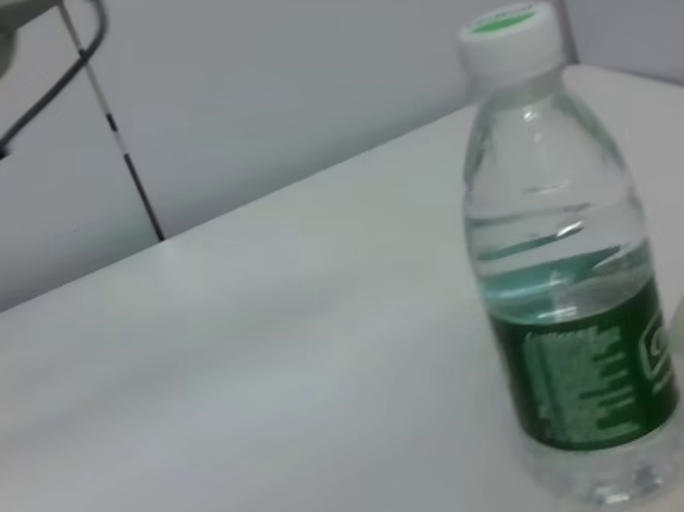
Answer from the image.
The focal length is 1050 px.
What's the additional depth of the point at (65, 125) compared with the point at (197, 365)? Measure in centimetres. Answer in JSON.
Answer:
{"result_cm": 16.2}
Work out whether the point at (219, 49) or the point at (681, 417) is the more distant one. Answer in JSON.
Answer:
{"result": "point at (219, 49)"}
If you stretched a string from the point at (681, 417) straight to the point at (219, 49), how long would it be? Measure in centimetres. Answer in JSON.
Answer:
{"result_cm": 48.1}
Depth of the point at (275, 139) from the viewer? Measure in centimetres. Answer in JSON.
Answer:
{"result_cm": 80.1}
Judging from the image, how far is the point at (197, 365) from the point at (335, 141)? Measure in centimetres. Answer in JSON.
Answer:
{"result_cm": 29.0}
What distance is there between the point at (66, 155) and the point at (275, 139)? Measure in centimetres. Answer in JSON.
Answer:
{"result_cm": 15.6}
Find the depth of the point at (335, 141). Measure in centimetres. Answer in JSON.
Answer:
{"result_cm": 81.7}
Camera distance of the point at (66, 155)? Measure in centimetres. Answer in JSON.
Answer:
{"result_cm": 74.9}
